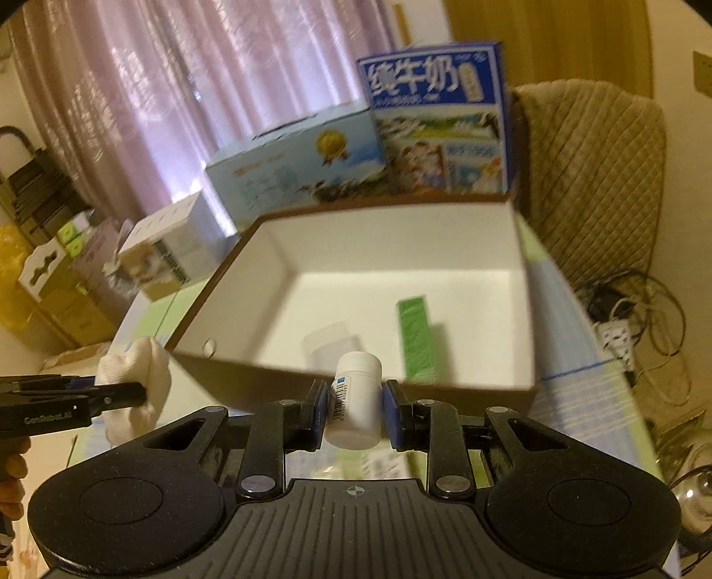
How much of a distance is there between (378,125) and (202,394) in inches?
19.77

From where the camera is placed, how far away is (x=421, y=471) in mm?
277

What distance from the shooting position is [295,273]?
529 millimetres

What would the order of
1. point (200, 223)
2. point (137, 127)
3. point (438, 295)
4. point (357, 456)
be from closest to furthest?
1. point (357, 456)
2. point (438, 295)
3. point (200, 223)
4. point (137, 127)

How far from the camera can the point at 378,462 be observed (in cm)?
27.0

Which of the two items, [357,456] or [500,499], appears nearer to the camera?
[500,499]

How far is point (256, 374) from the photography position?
0.268 metres

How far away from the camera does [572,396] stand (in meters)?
0.277

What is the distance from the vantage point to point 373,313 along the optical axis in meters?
0.431

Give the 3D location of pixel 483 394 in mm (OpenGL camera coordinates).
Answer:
(81, -55, -198)

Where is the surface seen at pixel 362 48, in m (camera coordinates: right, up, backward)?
(0.027, 1.014, -1.011)

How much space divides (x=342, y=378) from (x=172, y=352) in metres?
0.239

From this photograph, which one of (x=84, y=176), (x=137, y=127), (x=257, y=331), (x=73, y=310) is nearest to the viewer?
(x=257, y=331)

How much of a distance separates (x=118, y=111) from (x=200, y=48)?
53.2cm

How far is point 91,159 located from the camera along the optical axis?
1241mm

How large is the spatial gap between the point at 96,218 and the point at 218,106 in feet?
2.498

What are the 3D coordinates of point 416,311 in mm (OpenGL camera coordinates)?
(61, -3, -337)

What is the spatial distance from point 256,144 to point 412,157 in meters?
0.260

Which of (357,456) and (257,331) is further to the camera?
(257,331)

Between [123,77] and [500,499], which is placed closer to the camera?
[500,499]

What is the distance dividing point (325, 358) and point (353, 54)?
123.6cm

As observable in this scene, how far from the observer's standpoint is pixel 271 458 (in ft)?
0.217

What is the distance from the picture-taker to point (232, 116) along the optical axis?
48.04 inches
